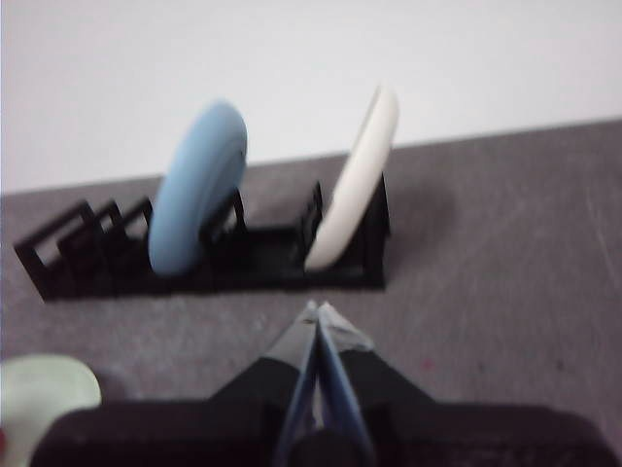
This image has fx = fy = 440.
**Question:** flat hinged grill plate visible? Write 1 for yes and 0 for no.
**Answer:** 0

**Question:** For this image, determine the depth of the green plate.
**Answer:** Around 376 mm.

**Question:** What's the z-distance of the rack near (214,258) from the camera?
**Answer:** Around 480 mm.

**Question:** Along the viewing direction, how far away is point (251,335)?
**Answer:** Around 405 mm.

**Question:** Estimate how far from the lens point (546,91) is.
**Answer:** Around 709 mm.

